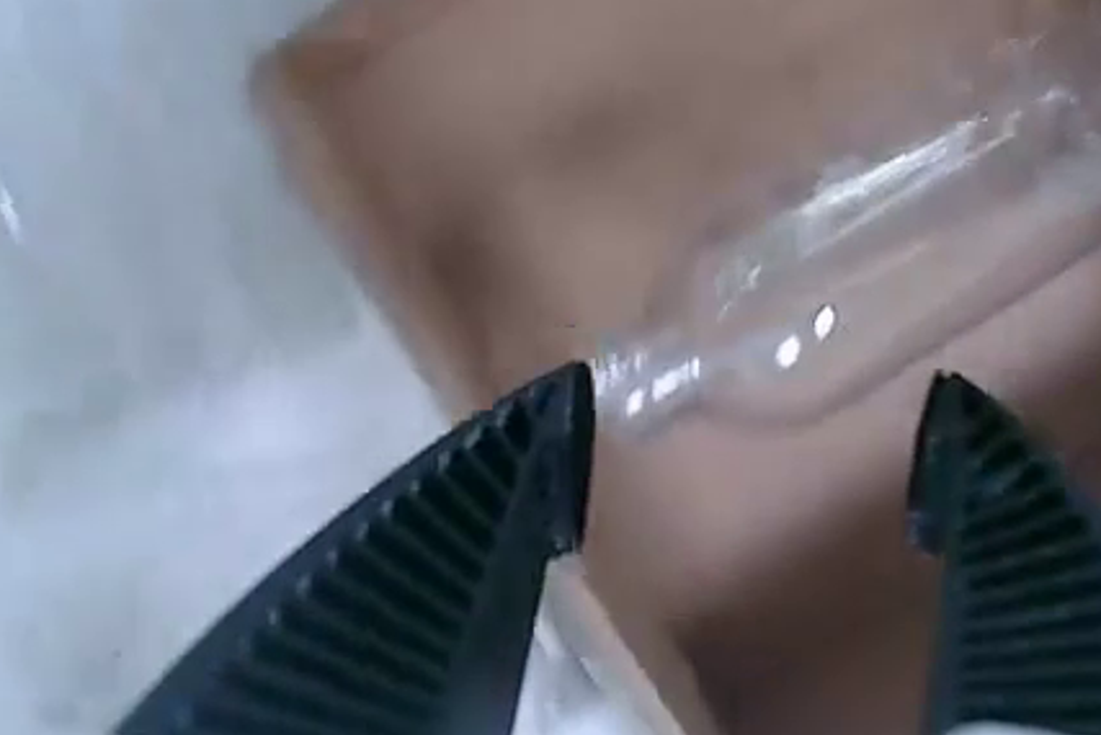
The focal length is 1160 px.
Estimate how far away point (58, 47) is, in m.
0.225
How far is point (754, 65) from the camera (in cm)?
24.7
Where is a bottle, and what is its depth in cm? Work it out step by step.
Location: (924, 235)
Edge pixels: (827, 170), (942, 344)
Size in pixels = sqrt((942 - 827)^2 + (344 - 170)^2) = 209 px
Real size: about 4.6 cm
Distance = focal length * real size / size in pixels = 1160 * 4.6 / 209 = 25.5 cm
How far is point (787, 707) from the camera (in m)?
0.240
